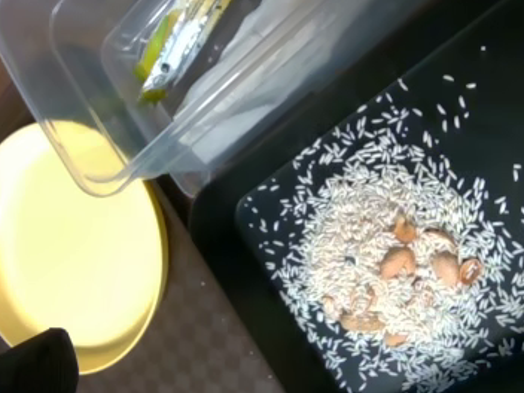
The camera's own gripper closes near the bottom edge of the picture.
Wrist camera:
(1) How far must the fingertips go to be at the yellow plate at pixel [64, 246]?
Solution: 33.2cm
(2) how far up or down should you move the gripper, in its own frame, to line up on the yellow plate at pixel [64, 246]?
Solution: down 11.6cm
